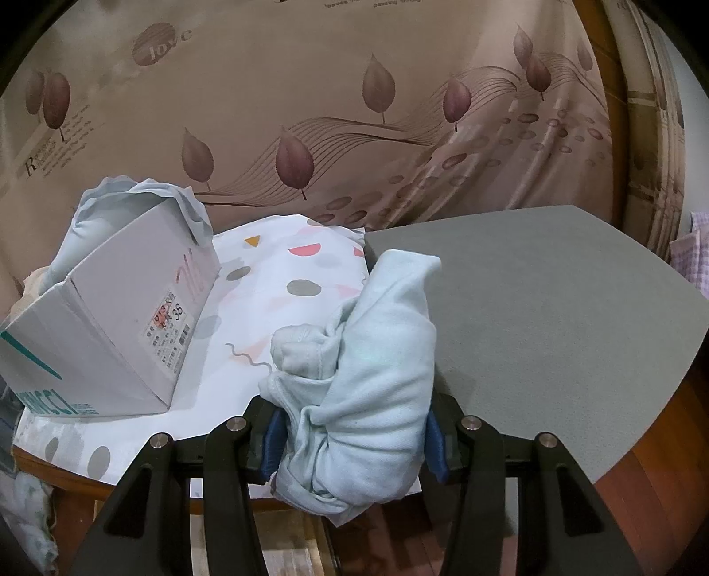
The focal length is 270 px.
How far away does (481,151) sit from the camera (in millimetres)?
363

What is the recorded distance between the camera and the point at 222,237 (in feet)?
1.290

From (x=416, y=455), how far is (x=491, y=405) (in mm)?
97

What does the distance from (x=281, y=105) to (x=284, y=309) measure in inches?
11.82

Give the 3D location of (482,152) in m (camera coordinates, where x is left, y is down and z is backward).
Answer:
(-0.213, -0.246, -0.366)

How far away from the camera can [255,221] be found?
1.406 ft

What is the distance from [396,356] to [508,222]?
39.5cm

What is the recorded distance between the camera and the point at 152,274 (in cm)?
16.6

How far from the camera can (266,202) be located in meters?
0.410

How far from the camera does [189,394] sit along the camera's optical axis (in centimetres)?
15.8

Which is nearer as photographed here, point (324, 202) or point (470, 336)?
point (470, 336)

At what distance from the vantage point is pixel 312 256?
30.1cm

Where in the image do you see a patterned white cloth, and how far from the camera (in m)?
(265, 287), 0.254 m

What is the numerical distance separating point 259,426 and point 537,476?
0.087 m

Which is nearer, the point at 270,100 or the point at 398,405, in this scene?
the point at 398,405

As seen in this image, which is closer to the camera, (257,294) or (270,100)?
(257,294)

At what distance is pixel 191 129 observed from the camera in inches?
11.58

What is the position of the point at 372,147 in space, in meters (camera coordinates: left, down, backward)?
(-0.030, -0.237, -0.373)

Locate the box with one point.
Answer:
(115, 319)

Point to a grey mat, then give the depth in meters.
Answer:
(554, 301), 0.216 meters
